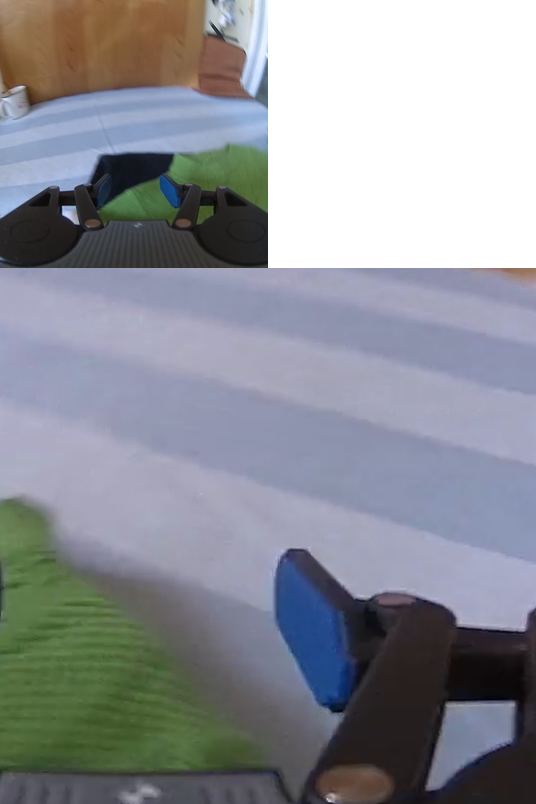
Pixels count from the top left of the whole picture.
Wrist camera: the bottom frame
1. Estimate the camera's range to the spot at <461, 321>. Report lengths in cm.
41.1 centimeters
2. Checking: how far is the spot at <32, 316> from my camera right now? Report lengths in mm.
426 millimeters
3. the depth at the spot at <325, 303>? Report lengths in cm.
42.8 centimeters
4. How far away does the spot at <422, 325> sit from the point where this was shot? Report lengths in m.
0.407 meters
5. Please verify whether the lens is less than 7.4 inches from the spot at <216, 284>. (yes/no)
no
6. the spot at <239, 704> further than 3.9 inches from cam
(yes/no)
yes
